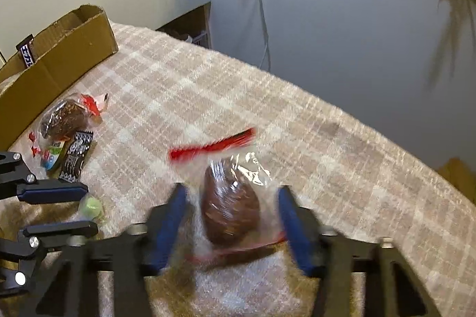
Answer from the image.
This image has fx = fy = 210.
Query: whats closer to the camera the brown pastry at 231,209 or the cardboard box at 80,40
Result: the brown pastry
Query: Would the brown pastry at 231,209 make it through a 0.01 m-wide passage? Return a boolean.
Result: false
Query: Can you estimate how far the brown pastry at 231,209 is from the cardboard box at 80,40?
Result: 25.5 cm
